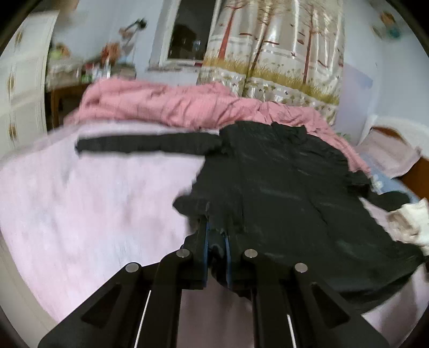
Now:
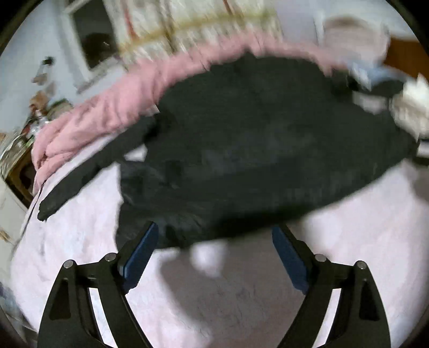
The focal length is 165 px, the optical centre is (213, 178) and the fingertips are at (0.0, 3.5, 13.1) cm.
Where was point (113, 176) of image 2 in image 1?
[173, 163]
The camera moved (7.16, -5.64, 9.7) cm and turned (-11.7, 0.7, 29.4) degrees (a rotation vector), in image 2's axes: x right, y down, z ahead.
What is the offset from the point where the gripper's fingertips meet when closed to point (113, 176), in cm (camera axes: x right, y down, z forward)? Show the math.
In image 1: (173, 163)
Lens distortion: too large to triangulate
Estimated depth ≈ 29.3 cm
Right of the camera ≈ -20.4 cm
Down from the camera ≈ -0.6 cm
From the fingertips = (right, down, depth) − fingertips = (-20.4, -0.6, 29.3) − (0.0, 3.5, 13.1) = (-20.4, -4.1, 16.2) cm
Between the fingers? no
